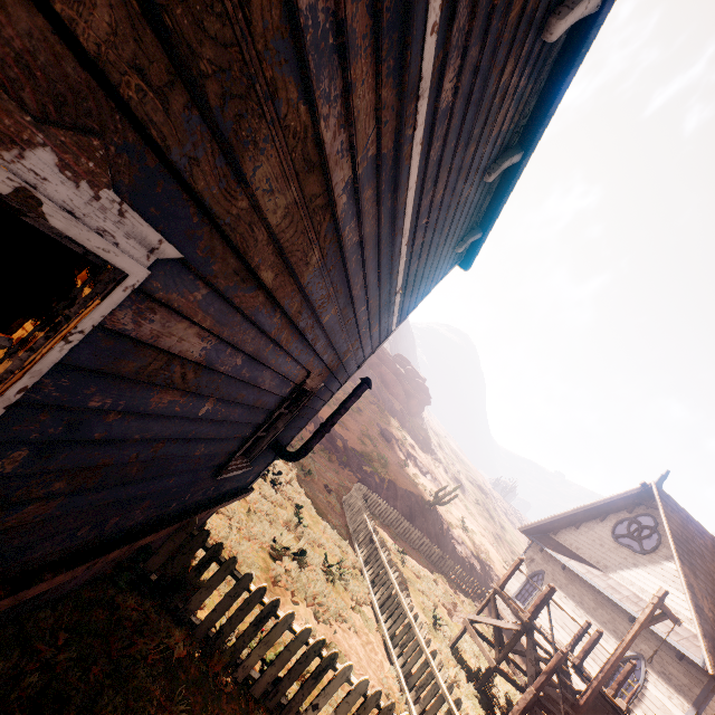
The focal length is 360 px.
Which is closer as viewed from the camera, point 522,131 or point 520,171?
point 522,131

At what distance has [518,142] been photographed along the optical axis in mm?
4359

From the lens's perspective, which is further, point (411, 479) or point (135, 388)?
point (411, 479)

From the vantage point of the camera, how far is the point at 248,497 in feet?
29.2

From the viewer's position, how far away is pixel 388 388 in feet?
158

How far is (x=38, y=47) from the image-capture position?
0.82 metres

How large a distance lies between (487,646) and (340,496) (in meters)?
8.31

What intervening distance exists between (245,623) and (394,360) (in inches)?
2068

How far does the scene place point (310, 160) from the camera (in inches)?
70.5

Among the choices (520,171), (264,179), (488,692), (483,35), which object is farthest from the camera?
(488,692)

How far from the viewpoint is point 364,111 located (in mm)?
1839

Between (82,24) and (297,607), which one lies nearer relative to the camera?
(82,24)

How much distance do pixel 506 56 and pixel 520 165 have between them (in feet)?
6.90

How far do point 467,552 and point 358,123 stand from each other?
29326 mm

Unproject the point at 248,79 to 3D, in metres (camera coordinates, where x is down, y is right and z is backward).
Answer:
(-0.96, -0.38, -1.24)

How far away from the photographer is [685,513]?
52.9ft

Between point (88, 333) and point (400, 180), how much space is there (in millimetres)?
2243

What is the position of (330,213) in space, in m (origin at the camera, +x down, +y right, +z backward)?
(-0.92, -0.17, -2.28)

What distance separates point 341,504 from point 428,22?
1642 centimetres

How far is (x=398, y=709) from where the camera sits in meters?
6.53

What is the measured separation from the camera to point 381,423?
110 ft

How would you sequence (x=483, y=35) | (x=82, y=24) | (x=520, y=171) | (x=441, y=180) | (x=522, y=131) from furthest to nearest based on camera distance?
1. (x=520, y=171)
2. (x=522, y=131)
3. (x=441, y=180)
4. (x=483, y=35)
5. (x=82, y=24)

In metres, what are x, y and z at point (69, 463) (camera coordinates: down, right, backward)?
(0.58, -1.57, -1.96)
